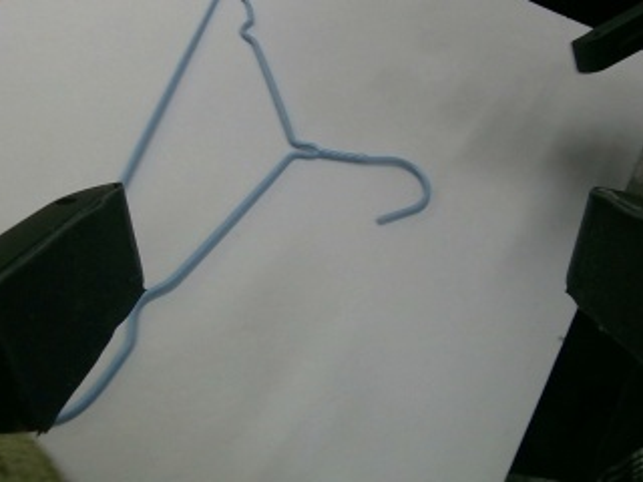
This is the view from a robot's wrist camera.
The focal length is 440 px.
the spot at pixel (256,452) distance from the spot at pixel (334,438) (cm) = 3.7
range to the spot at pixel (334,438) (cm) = 20.6
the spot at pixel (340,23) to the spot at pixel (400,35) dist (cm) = 6.0
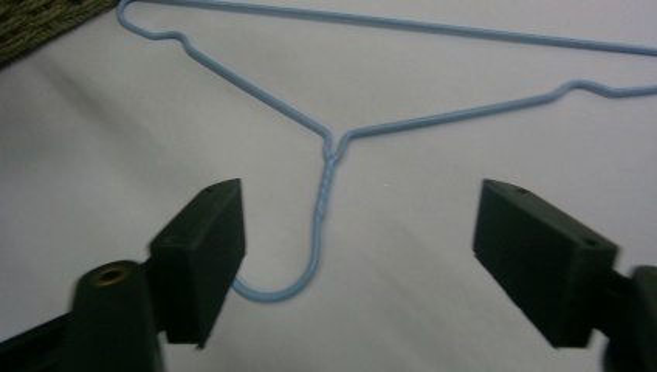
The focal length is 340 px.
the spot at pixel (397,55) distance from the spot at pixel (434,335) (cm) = 17.4
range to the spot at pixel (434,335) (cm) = 15.4
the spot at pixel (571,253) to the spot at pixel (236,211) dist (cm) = 7.8
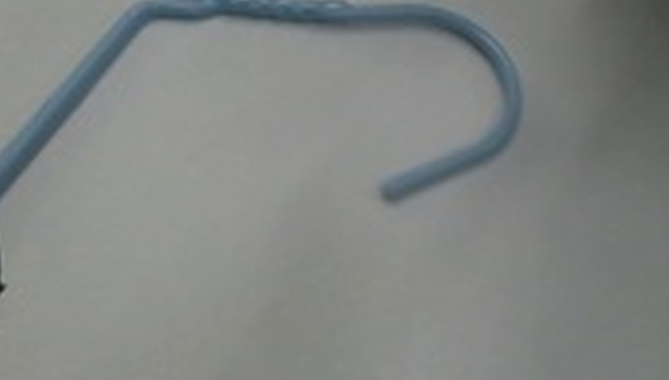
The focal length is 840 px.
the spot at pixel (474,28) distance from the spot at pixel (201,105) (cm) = 7.9
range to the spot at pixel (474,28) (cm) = 22.9
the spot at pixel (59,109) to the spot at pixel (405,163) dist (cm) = 8.3
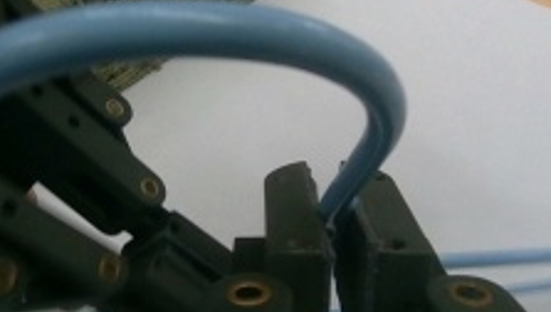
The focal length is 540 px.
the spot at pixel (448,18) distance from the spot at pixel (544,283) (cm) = 19.8
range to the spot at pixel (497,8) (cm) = 37.7
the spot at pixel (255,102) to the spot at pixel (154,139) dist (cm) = 6.6
